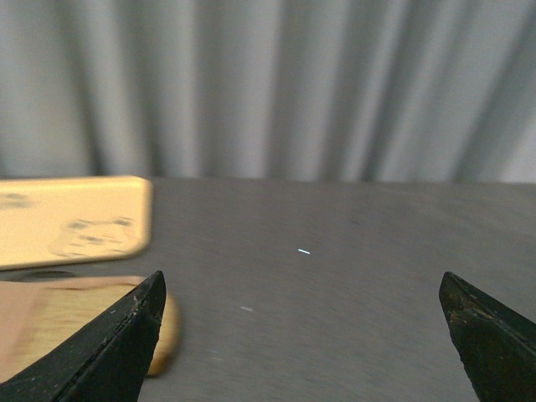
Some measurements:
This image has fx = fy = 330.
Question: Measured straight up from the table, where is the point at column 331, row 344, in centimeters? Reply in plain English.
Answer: It's 0.0cm up.

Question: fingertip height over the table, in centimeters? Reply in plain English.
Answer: The tips are 26.2cm up.

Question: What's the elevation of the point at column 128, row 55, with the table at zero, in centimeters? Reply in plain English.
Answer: Its height is 23.2cm.

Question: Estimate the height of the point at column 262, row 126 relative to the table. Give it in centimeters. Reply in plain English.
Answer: It's 11.6cm up.

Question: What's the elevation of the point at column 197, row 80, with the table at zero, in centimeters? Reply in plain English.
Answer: It's 19.8cm up.

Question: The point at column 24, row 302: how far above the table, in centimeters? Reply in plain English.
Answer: It's 1.5cm up.

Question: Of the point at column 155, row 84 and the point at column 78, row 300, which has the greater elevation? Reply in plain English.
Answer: The point at column 155, row 84 is higher.

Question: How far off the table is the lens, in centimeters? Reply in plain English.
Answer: It's 33.2cm up.

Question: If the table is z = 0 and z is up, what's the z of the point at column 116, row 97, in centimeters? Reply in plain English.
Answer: Its height is 16.2cm.

